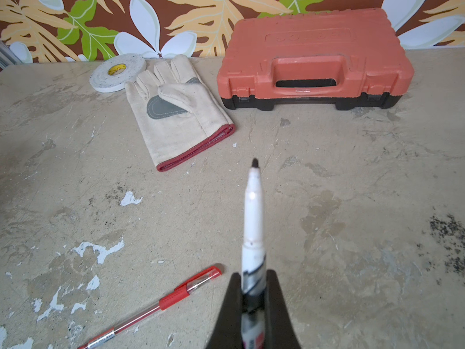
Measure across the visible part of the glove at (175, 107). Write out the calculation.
Actual size ≈ 12.8 cm
Opposite edges: (139, 128), (208, 89)
Apparent size = √((208 − 139)² + (128 − 89)²) = 79 px
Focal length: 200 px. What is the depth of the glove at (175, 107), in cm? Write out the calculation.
Depth = focal length × actual size / apparent size = 200 × 12.8 / 79 = 32.4 cm
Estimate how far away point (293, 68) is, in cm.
29.0
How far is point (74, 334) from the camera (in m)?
0.198
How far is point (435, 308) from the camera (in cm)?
17.3
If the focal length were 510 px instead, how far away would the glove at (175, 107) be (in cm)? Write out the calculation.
Depth = focal length × actual size / apparent size = 510 × 12.8 / 79 = 82.6 cm
